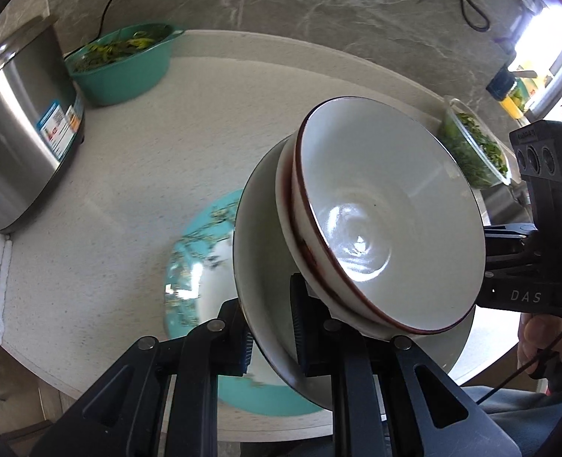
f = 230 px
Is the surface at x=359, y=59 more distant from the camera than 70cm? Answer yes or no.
no
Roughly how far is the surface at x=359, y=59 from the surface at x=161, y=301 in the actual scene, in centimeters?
55.6cm or so.
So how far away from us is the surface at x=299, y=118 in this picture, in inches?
That's 12.4in.
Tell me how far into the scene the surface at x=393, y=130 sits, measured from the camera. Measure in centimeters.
That's 13.1cm.
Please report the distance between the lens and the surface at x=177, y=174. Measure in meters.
Depth: 0.246m.
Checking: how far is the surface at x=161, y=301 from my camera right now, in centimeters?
Its depth is about 18.9cm.
